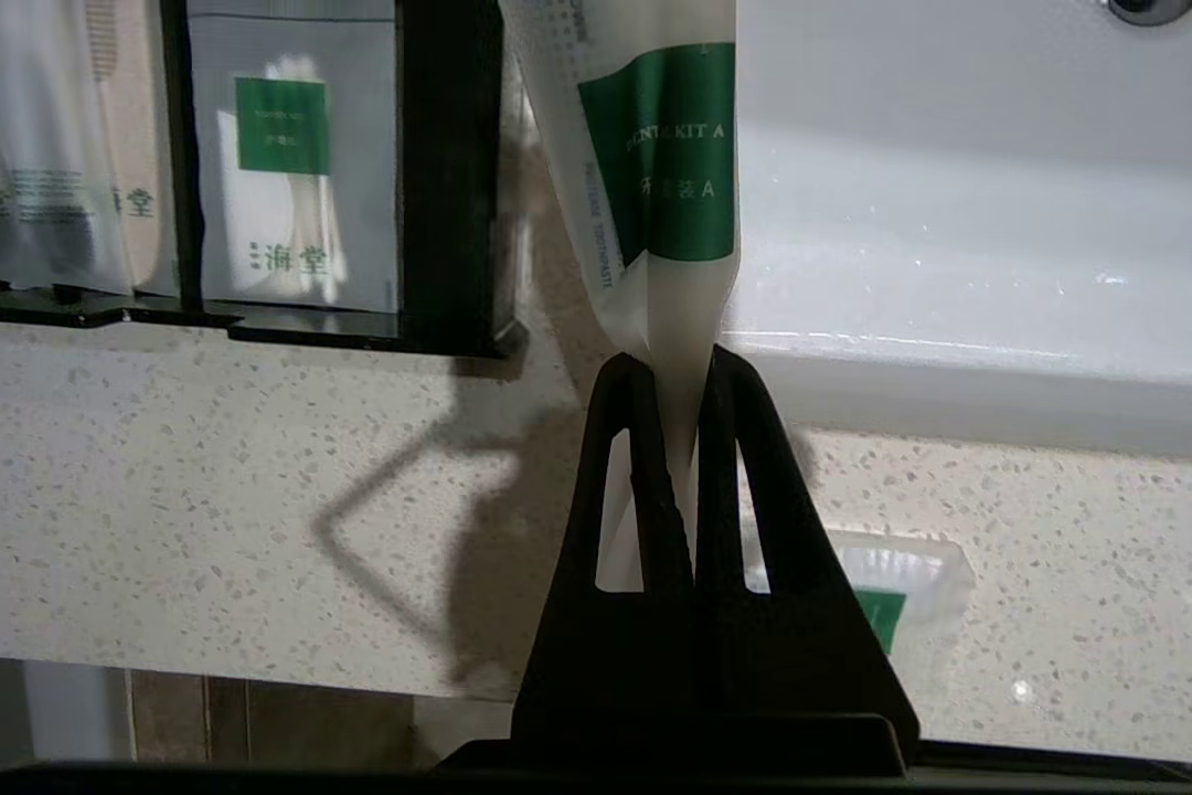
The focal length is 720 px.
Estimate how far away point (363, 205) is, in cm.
24.0
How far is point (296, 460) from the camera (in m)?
0.278
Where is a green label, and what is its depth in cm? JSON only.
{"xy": [657, 106], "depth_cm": 10.8}
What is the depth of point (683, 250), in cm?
11.3
